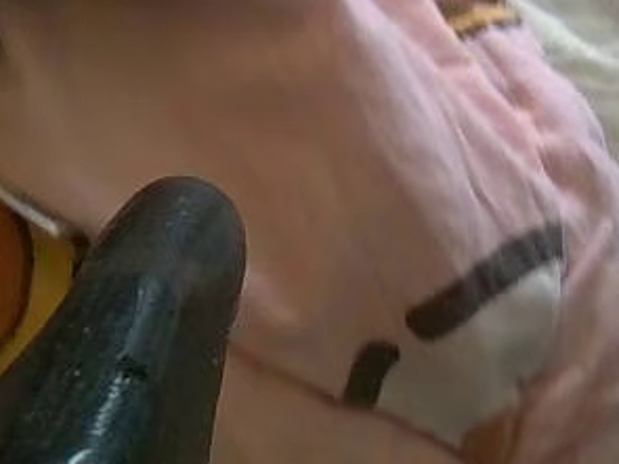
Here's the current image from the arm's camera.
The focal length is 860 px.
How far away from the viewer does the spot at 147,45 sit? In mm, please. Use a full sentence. Judging by eye, the spot at 147,45 is 199 mm from the camera.
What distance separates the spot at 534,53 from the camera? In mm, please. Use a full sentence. The spot at 534,53 has a depth from the camera of 268 mm.
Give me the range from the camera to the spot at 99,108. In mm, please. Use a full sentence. Measured from the camera, the spot at 99,108 is 202 mm away.
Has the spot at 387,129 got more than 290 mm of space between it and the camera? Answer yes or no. No.
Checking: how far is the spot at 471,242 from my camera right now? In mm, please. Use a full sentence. From where the picture was taken, the spot at 471,242 is about 206 mm away.
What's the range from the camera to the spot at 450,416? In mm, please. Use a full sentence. Measured from the camera, the spot at 450,416 is 223 mm away.
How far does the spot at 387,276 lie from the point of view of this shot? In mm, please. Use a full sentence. In camera coordinates, the spot at 387,276 has a depth of 203 mm.
